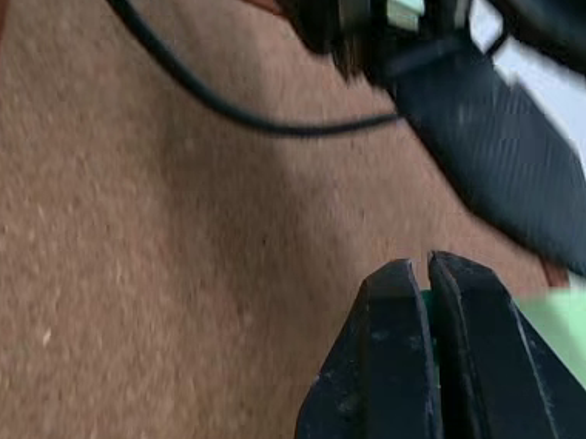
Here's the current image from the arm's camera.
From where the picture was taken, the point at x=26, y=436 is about 136 mm away.
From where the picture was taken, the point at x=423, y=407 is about 62 mm away.
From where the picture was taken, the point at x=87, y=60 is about 200 mm away.
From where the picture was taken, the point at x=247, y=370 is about 175 mm away.
